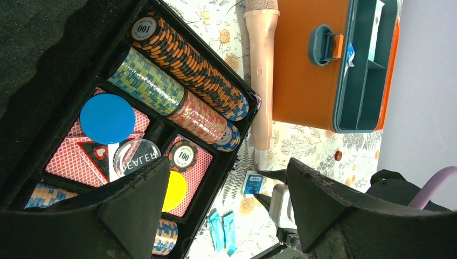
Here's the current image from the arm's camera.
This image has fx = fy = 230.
If the photo is revealed on screen with a downward wipe, which of the blue disc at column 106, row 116 or the chip at column 183, row 156 shows up first? the blue disc
Seen from the camera, does reaching the chip at column 183, row 156 from its right put the hand between the blue disc and the chip at column 183, row 156? no
If a waterline drawn on the image rose steadily from its bottom edge, which of the blue disc or the teal packet at column 229, row 218 would it reach last? the blue disc
If something were placed exactly halfway between the blue disc and the chip at column 183, row 156, would it appear to the left of the blue disc? no
